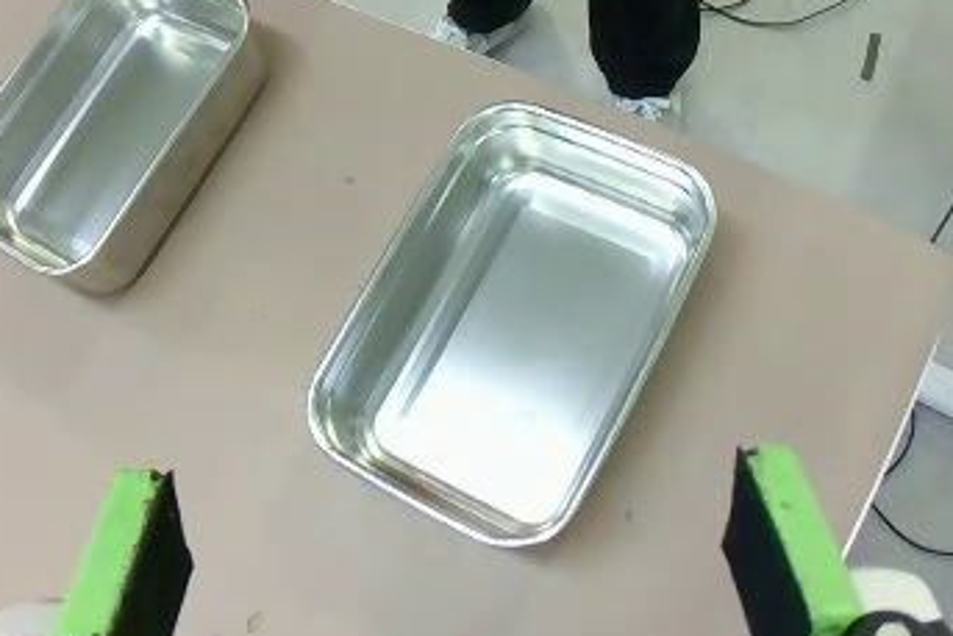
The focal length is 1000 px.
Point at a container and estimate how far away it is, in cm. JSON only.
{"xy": [479, 381], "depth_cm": 46.8}
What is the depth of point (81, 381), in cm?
51.6
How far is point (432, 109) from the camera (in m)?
0.534
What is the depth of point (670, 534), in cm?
41.7
